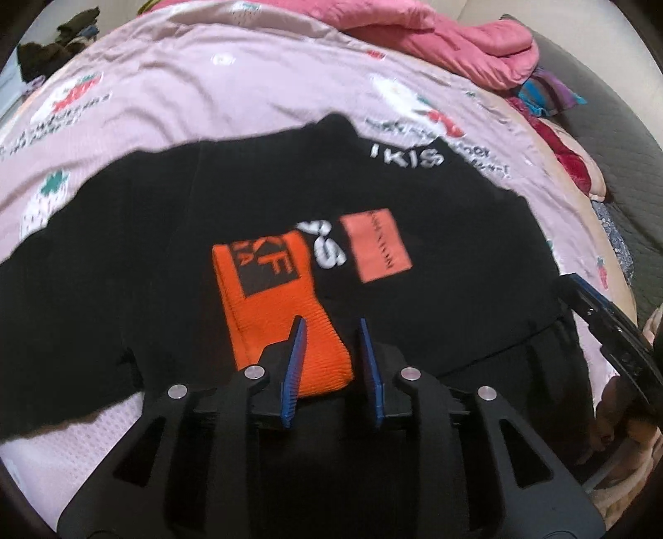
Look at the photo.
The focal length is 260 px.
point column 166, row 311 vs point column 417, row 167 farther: Point column 417, row 167
closer to viewer point column 308, row 63 vs point column 306, row 139: Point column 306, row 139
shallower of point column 365, row 129 and point column 376, row 79: Point column 365, row 129
